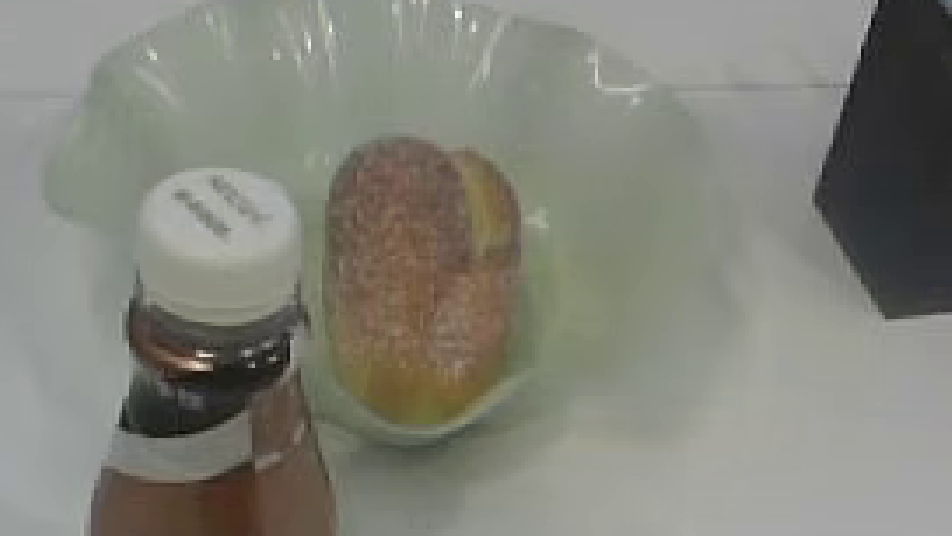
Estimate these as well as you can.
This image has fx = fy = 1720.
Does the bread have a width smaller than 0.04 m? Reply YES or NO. NO
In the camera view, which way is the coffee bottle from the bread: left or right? left
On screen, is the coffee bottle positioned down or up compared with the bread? down
